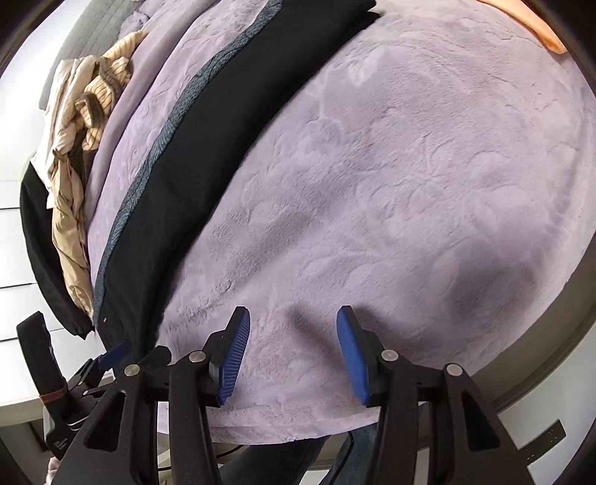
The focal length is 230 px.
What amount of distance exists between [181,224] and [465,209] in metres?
0.206

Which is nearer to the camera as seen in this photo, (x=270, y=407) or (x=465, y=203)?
(x=465, y=203)

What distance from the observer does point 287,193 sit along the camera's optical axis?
13.5 cm

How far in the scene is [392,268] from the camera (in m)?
0.107

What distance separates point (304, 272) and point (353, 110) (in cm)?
9.8

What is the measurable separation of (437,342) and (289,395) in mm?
102

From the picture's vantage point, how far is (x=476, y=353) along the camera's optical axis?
0.086m

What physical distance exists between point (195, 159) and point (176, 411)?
19.7 centimetres

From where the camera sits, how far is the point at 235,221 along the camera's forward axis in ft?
0.517

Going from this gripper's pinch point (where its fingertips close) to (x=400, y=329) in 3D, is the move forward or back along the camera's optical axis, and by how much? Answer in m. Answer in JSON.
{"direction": "back", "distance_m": 0.024}

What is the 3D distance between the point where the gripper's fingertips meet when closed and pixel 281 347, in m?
0.028

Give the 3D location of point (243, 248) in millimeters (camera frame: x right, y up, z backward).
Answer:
(-34, 5, -156)

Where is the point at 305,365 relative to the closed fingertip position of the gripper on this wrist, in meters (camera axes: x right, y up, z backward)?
(0.006, -0.032, -0.004)

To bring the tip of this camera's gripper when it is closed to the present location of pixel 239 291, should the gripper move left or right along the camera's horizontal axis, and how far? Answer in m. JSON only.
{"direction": "left", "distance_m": 0.040}

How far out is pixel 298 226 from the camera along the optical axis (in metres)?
0.133

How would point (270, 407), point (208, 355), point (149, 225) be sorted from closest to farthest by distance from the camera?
point (208, 355) → point (270, 407) → point (149, 225)

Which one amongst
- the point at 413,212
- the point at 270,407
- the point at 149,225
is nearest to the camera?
the point at 413,212

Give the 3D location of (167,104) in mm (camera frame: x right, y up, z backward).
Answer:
(-169, 201, -224)

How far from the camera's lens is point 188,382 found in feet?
0.202

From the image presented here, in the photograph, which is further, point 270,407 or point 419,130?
point 270,407

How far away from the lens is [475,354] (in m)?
0.086

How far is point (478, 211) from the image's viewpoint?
82 mm

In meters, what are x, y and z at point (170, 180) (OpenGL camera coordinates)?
(-0.125, 0.076, -0.201)

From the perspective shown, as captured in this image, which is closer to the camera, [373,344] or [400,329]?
[373,344]

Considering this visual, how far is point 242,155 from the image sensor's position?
0.507ft

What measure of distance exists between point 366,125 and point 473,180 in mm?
63
